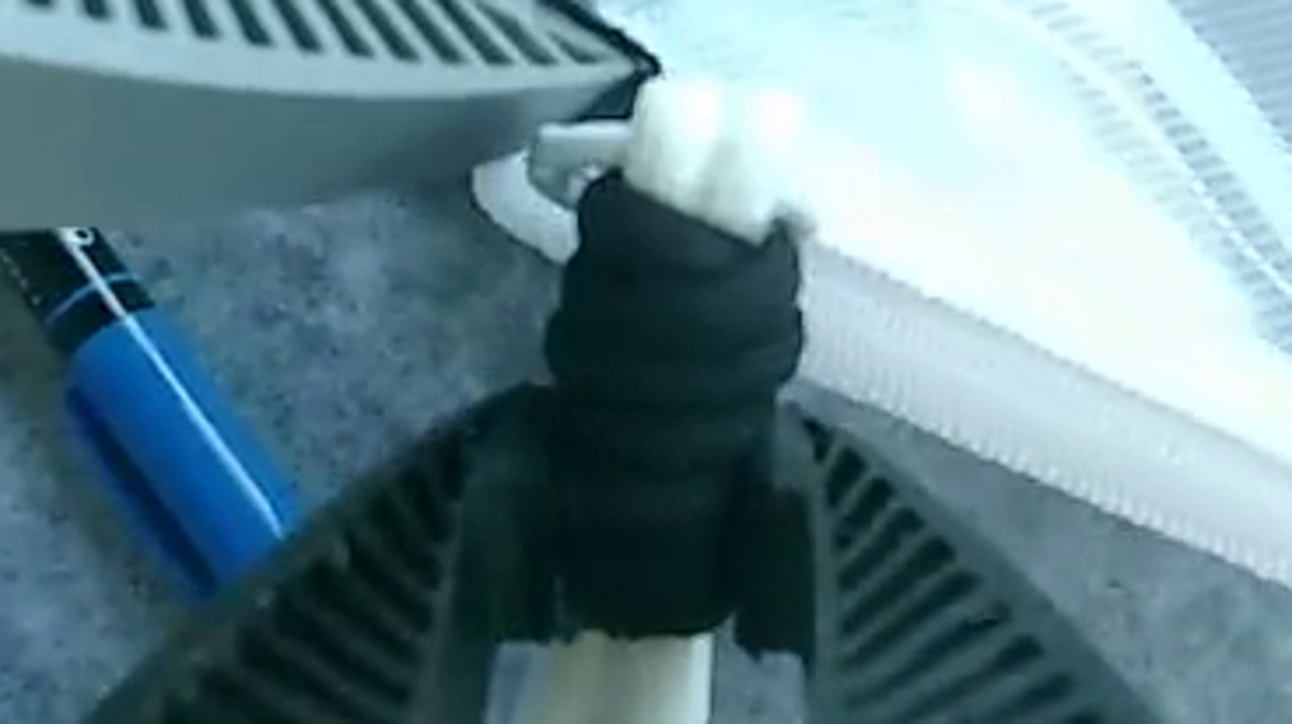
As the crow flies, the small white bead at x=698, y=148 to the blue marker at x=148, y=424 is ninety-one millimetres.
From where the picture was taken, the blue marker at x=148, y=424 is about one hundred sixty-nine millimetres away.
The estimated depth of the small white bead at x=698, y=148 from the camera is one hundred seven millimetres.
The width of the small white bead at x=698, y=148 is twelve millimetres.
